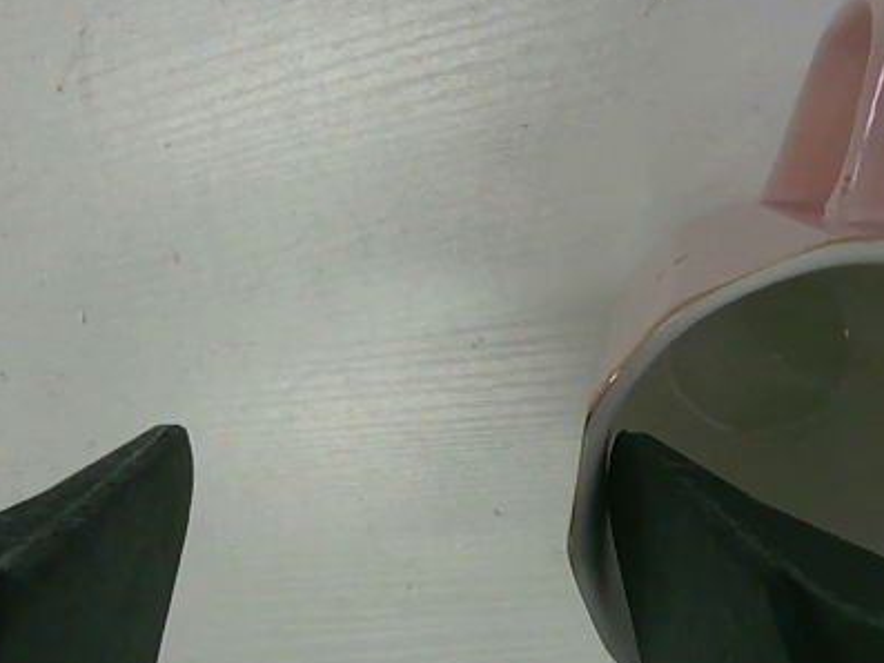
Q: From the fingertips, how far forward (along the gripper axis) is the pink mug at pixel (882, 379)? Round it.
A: 0.05 metres
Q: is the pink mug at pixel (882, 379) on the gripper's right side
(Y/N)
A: Y
